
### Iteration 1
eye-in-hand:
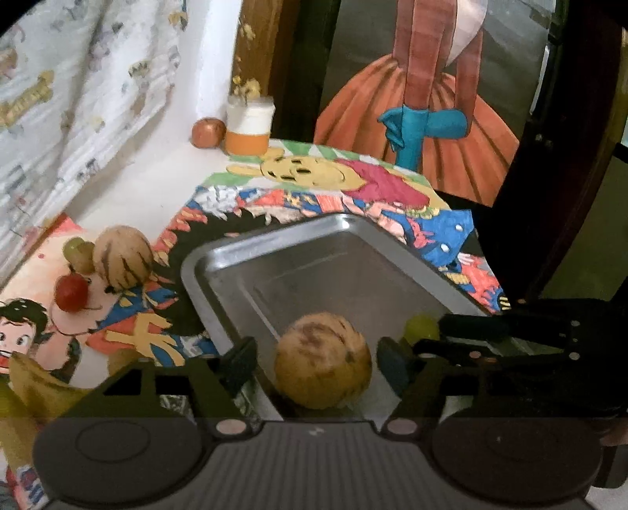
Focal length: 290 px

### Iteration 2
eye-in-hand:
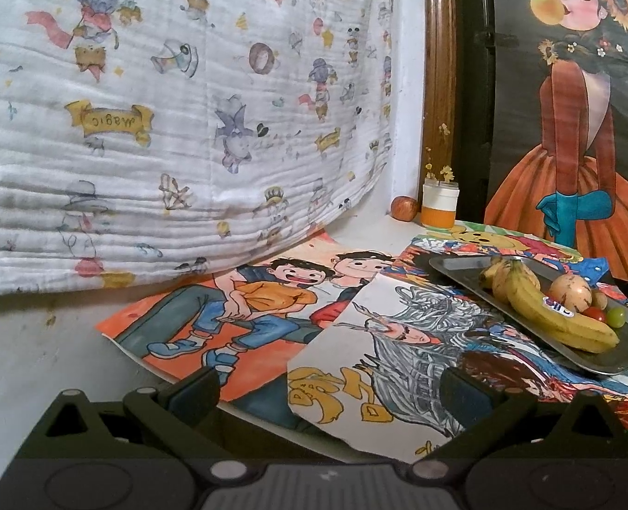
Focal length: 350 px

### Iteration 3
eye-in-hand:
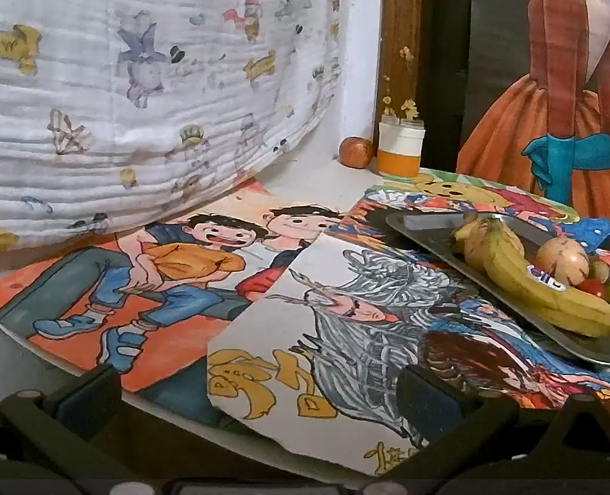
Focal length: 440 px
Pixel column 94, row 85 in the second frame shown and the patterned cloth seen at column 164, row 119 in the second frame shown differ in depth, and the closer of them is pixel column 94, row 85 in the second frame shown.
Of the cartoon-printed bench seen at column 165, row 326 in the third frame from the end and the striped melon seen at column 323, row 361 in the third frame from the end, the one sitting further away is the cartoon-printed bench.
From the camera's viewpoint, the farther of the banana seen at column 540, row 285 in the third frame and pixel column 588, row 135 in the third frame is pixel column 588, row 135 in the third frame.
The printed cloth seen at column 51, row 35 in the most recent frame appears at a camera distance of 20.6 centimetres.
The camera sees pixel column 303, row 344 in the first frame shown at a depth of 13.9 centimetres.
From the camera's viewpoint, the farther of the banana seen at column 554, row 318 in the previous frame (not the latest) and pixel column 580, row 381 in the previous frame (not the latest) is the banana seen at column 554, row 318 in the previous frame (not the latest).
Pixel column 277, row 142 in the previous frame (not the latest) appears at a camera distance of 36.2 centimetres.
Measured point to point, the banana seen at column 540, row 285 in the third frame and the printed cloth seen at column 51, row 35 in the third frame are 36.6 centimetres apart.
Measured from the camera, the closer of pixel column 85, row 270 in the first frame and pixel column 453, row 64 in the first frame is pixel column 85, row 270 in the first frame.
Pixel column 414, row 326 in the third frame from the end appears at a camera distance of 19.9 centimetres.
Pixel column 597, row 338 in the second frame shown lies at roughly 21.5 centimetres from the camera.
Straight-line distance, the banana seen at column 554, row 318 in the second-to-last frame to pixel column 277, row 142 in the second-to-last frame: 32.8 centimetres.
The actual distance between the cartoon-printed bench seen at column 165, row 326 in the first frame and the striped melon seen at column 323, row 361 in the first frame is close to 11.9 centimetres.
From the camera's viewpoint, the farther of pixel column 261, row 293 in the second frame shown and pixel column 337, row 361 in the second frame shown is pixel column 261, row 293 in the second frame shown.
